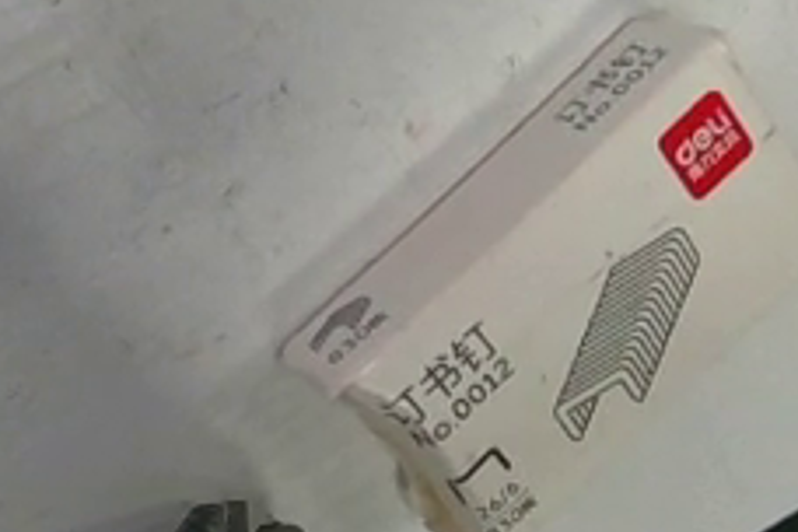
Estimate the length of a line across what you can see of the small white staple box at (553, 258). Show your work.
Physical span ≈ 3.1 cm
Edges: (474, 172), (670, 386)
Apparent span = √((670 - 474)² + (386 - 172)²) = 290 px
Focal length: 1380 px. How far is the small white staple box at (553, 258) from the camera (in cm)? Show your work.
Depth = focal length × physical span / apparent span = 1380 × 3.1 / 290 = 14.8 cm
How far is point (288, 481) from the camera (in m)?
0.153
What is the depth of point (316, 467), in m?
0.154
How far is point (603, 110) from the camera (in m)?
0.137
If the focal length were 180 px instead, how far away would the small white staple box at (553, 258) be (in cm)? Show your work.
Depth = focal length × physical span / apparent span = 180 × 3.1 / 290 = 1.9 cm
